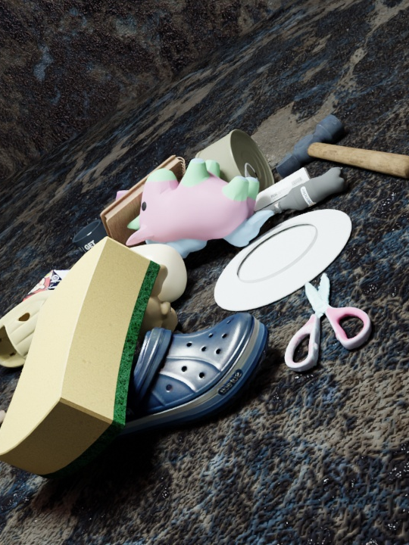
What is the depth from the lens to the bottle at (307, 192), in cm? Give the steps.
Edges: (269, 207), (341, 170)
Real size across the line of sight ≈ 11.8 cm
Apparent size = √((341 − 269)² + (207 − 170)²) = 81 px
Focal length ≈ 690 px
Distance from the camera = focal length × real size ÷ apparent size = 690 × 11.8 ÷ 81 = 100.5 cm
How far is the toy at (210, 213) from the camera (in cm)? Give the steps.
Edges: (139, 212), (275, 213)
Real size across the line of sight ≈ 20.8 cm
Apparent size = √((275 − 139)² + (213 − 212)²) = 136 px
Distance from the camera = focal length × real size ÷ apparent size = 690 × 20.8 ÷ 136 = 105.5 cm
